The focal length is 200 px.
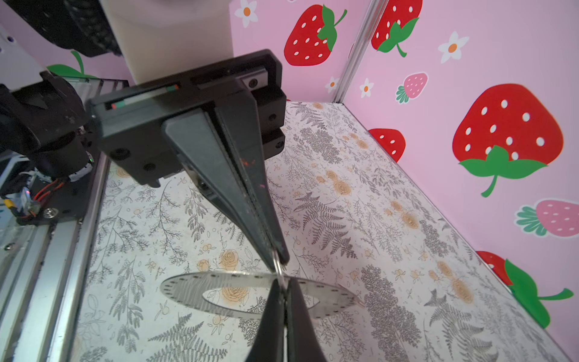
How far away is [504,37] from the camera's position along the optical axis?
418 millimetres

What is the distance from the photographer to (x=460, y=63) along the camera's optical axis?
48.8cm

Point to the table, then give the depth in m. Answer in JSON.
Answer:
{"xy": [344, 193], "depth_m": 0.486}

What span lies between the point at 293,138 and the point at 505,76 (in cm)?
47.4

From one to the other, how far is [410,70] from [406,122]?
0.14m

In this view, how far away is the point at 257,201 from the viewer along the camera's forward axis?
0.10 m

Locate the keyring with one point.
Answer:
(181,290)

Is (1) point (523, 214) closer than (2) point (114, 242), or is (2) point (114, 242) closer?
(2) point (114, 242)

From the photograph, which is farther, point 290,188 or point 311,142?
point 311,142

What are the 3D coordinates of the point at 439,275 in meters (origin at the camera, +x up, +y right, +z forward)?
(-0.185, 0.303, 0.401)

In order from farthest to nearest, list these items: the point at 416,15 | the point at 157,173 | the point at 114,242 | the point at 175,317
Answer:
the point at 416,15 → the point at 114,242 → the point at 175,317 → the point at 157,173

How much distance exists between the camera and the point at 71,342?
0.751 ft

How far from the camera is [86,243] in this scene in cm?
29.1

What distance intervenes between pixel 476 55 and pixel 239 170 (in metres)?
0.64

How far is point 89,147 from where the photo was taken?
38.8 centimetres

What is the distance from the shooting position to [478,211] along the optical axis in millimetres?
480

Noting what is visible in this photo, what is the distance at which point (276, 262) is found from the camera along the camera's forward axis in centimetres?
9.2

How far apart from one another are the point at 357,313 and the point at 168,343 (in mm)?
266

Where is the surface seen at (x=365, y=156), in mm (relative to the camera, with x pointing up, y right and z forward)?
(54, 236, 608)
